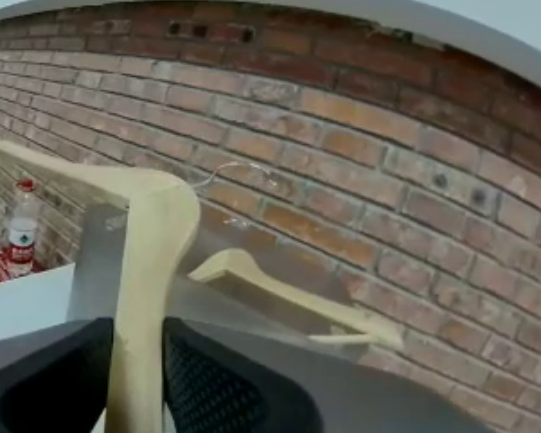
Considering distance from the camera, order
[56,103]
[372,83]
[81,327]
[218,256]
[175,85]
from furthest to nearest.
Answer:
[56,103], [175,85], [372,83], [218,256], [81,327]

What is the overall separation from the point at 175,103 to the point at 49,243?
2.090ft

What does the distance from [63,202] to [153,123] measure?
0.41m

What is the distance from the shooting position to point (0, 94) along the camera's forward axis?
2.266ft

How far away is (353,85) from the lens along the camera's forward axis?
0.53m

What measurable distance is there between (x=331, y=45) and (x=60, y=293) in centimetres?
73.6

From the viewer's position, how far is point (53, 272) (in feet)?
1.46

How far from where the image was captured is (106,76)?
0.60 meters

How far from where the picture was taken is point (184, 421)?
86mm

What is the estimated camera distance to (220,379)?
7.7 centimetres

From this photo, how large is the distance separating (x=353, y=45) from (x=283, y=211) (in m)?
0.36

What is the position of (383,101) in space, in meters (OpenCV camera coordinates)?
(0.227, -0.207, 0.525)

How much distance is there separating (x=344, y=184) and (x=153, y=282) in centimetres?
48.6

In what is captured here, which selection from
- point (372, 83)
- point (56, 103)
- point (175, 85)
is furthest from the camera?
point (56, 103)

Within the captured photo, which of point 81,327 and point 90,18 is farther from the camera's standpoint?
point 90,18

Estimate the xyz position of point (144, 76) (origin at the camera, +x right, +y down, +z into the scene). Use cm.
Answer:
(-29.7, -36.5, 58.9)

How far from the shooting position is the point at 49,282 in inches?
16.18

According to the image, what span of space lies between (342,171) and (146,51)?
0.56m

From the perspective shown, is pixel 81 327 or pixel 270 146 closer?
pixel 81 327

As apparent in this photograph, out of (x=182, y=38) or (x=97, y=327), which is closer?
(x=97, y=327)

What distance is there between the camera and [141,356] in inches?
3.91

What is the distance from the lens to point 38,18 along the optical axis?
2.046 feet

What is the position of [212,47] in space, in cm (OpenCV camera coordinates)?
(-10.4, -38.9, 55.7)
